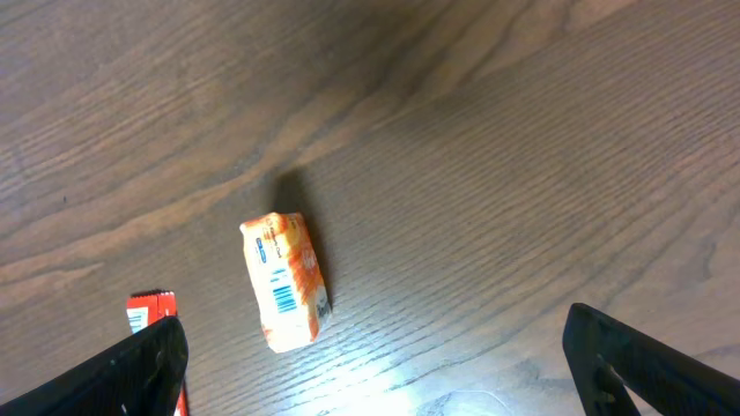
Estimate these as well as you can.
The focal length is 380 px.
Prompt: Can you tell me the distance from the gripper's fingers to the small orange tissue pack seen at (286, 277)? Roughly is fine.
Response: 5 in

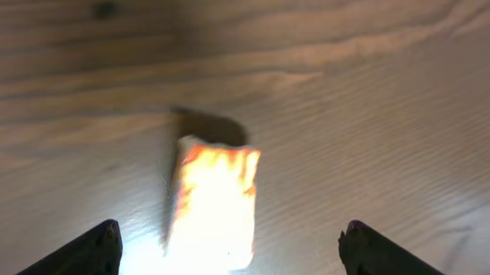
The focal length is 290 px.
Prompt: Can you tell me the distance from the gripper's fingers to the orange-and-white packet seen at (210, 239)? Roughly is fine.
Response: 3 in

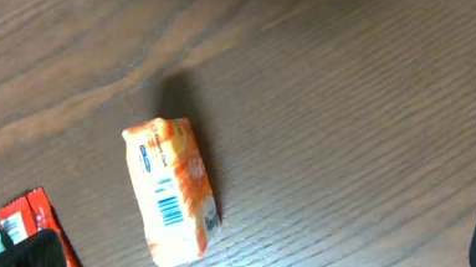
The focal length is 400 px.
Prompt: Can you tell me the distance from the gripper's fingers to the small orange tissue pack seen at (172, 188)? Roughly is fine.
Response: 5 in

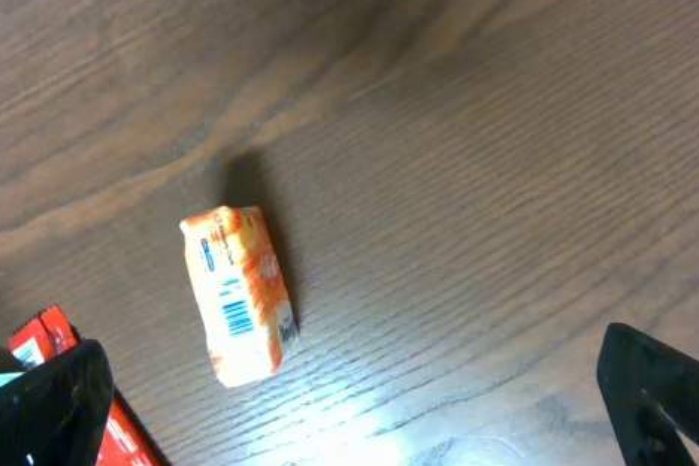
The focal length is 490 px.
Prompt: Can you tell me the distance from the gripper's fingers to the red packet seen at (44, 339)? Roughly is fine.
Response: 10 in

